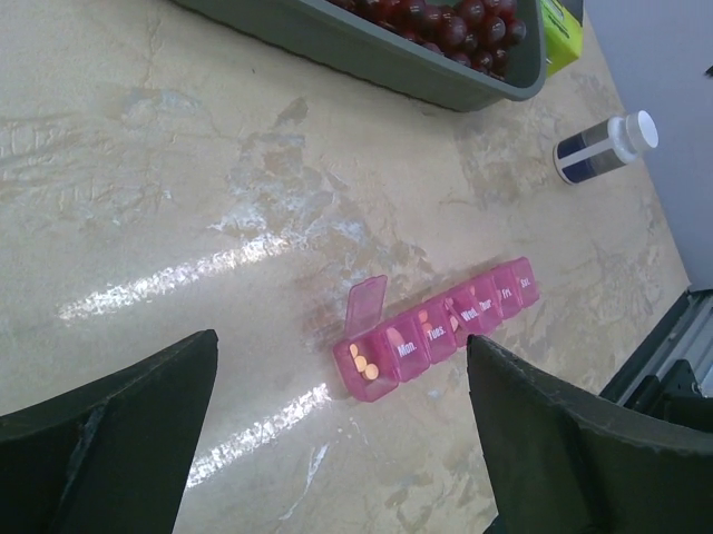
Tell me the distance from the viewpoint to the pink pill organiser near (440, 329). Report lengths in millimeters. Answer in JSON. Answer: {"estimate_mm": 297}
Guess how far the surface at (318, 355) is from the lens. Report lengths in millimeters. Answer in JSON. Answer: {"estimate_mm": 268}
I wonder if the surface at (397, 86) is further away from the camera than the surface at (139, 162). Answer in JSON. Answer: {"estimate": true}
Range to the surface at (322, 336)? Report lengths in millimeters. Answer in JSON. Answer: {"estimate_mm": 272}
